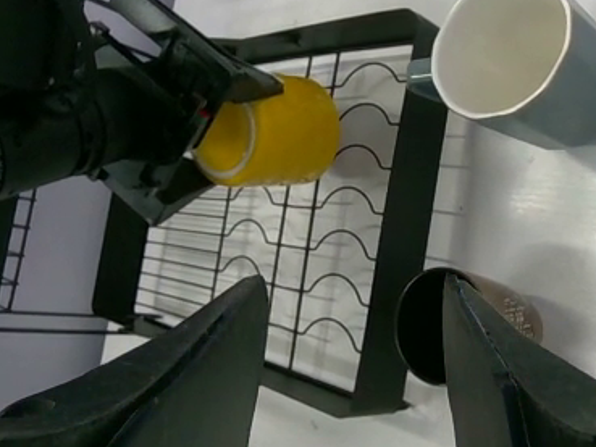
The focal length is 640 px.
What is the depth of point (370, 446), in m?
0.489
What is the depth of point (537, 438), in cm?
6.4
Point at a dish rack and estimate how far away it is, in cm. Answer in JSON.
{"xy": [335, 242], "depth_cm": 53.1}
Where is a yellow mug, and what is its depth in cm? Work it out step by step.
Pixel: (277, 141)
Edge pixels: (266, 99), (266, 184)
Size in pixels = 184 - 99 = 85 px
Real size ≈ 6.4 cm
Depth = focal length · real size / size in pixels = 640 · 6.4 / 85 = 48.2 cm
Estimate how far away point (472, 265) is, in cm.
45.5
